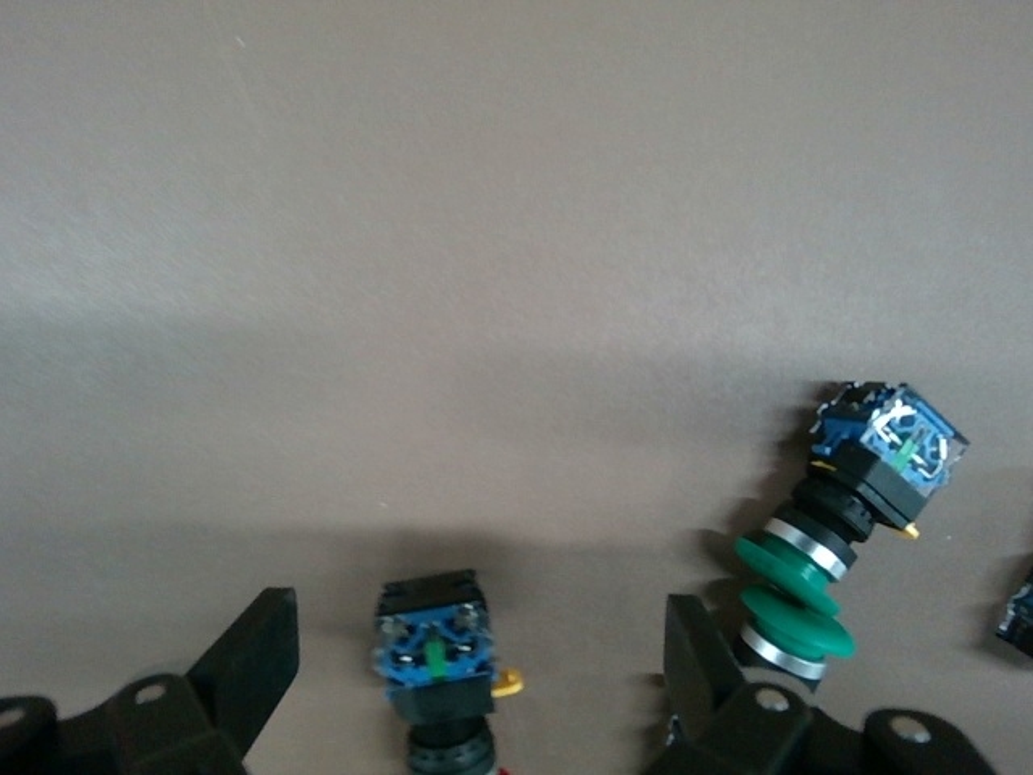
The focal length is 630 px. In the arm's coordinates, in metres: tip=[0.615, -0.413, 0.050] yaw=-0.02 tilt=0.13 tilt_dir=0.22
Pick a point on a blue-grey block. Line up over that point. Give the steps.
Blue-grey block: pixel (433, 654)
Spot straight below the gripper: (474, 581)
Error right in the image ≈ -0.014 m
Error up in the image ≈ -0.017 m
Image right, in the arm's axes = (cos(yaw), sin(yaw)) = (cos(-0.02), sin(-0.02)) = (1.000, -0.020)
Image up, in the arm's axes = (-sin(yaw), cos(yaw)) = (0.020, 1.000)
Move = error right · image right + error up · image up = -0.014 · (1.000, -0.020) + (-0.017) · (0.020, 1.000) = (-0.014, -0.017) m
Target = tip + move = (0.615, -0.413) + (-0.014, -0.017) = (0.601, -0.430) m
Length of the move = √((-0.014)² + (-0.017)²) = 0.022 m
Lined up before the move (within 0.02 m)? 0.022 ≥ 0.02, so no
